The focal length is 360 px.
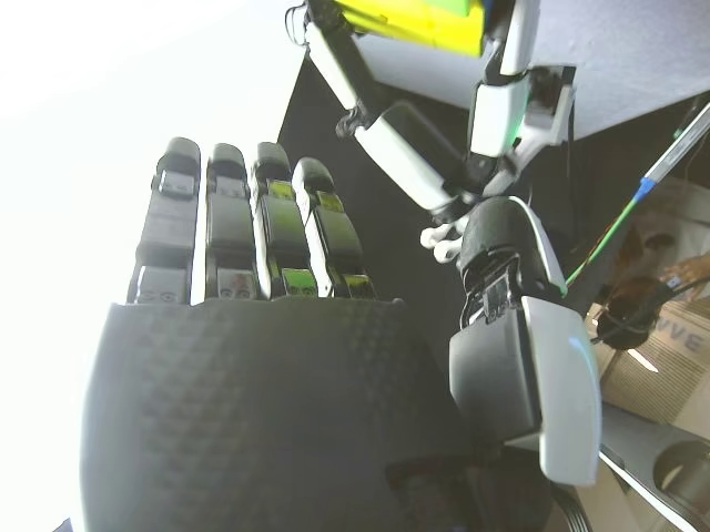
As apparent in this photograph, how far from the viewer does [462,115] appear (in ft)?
2.804

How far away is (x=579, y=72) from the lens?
47.1cm
